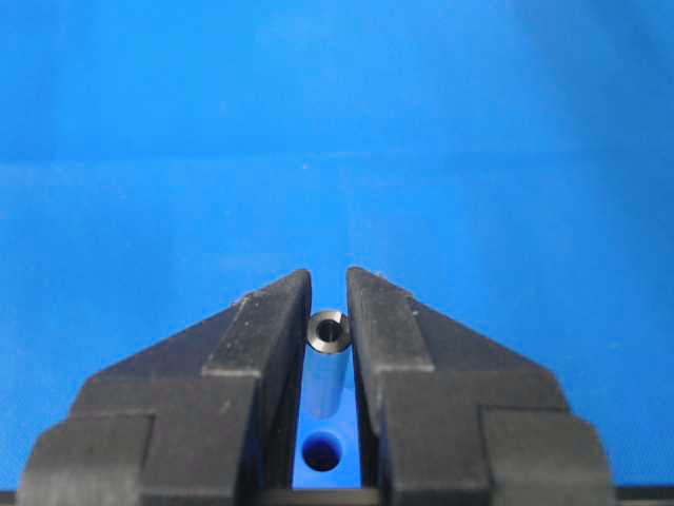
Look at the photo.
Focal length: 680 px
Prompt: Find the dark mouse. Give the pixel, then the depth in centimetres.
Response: Not visible

Prompt: Depth reading at the spot at pixel 47,113 (centimetres)?
Response: 36.4

Prompt: Of the spot at pixel 274,24 and the shaft, which is a longer way from the camera?
Response: spot at pixel 274,24

